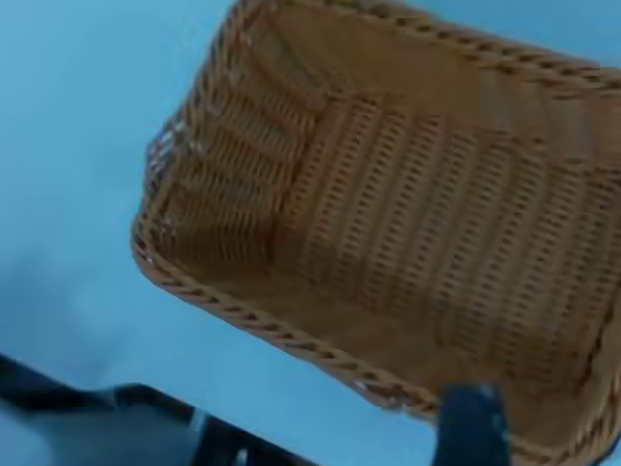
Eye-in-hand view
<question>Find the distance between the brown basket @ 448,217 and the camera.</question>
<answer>23.8 in.</answer>
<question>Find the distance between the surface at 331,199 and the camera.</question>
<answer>25.2 in.</answer>
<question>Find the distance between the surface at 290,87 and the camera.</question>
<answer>24.4 in.</answer>
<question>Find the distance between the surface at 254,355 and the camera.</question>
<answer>26.1 in.</answer>
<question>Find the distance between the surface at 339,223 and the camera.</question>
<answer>25.1 in.</answer>
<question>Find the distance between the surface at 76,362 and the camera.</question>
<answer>28.5 in.</answer>
